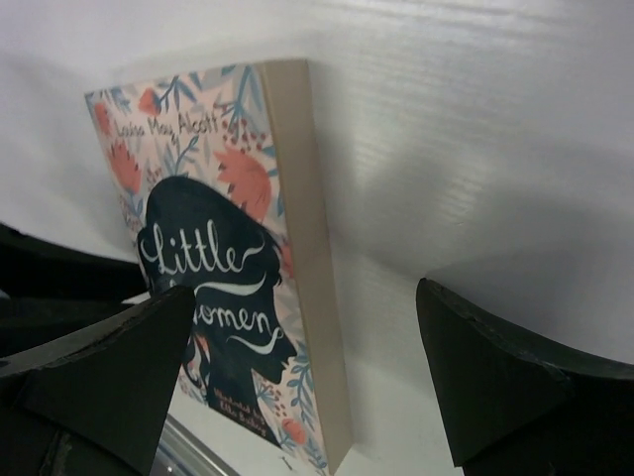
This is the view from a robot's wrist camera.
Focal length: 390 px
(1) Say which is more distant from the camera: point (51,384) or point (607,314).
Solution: point (607,314)
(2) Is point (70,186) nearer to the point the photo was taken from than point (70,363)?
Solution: no
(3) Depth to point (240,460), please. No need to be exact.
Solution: 32 centimeters
